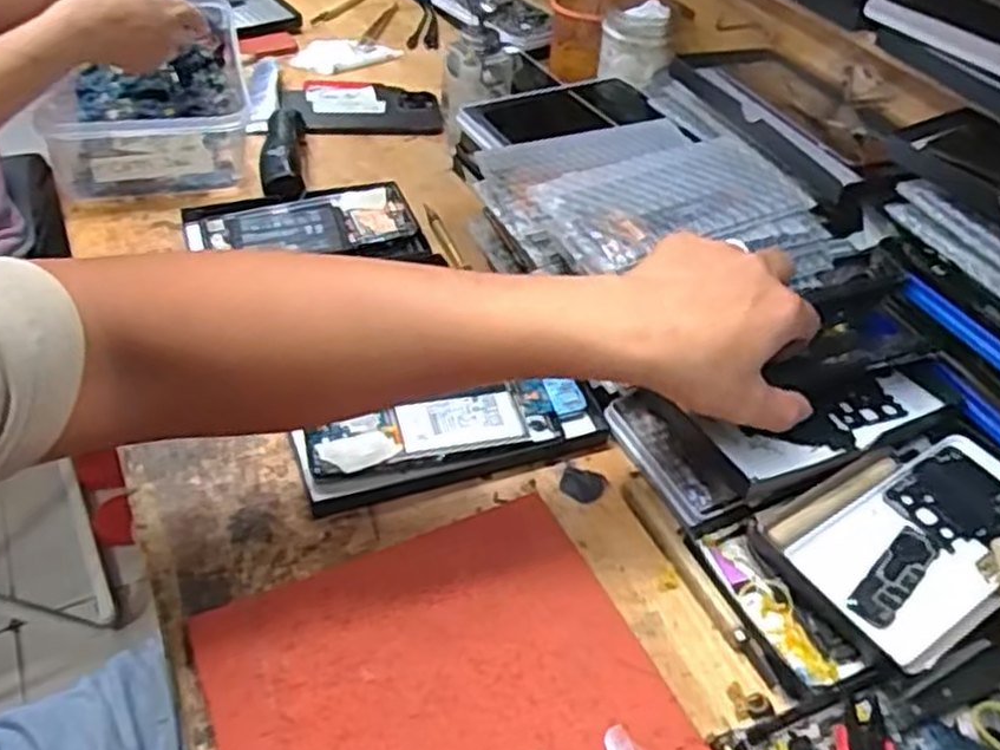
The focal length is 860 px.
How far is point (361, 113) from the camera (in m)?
0.838
